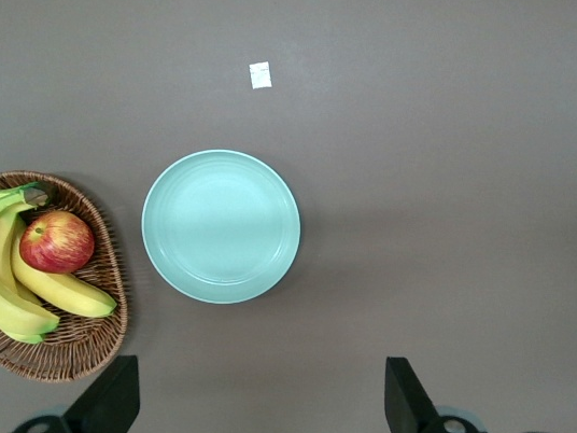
Which way does the red-yellow apple travel if it's shoved inward, toward the photo's middle, right or left?

right

If this photo were mirrored horizontally, on which side of the red-yellow apple would the gripper appear, right or left?

left

